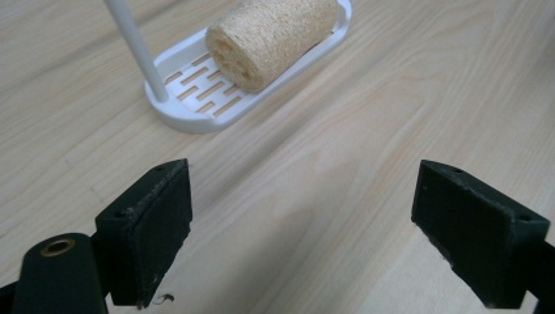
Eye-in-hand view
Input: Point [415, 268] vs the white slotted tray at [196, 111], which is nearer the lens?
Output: point [415, 268]
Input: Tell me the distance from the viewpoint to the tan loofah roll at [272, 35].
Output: about 16.4 centimeters
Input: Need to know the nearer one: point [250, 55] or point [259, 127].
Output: point [250, 55]
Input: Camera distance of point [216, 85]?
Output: about 19.4 centimeters
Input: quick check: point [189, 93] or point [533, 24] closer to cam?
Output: point [189, 93]
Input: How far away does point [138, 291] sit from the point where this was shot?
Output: about 6.5 centimeters
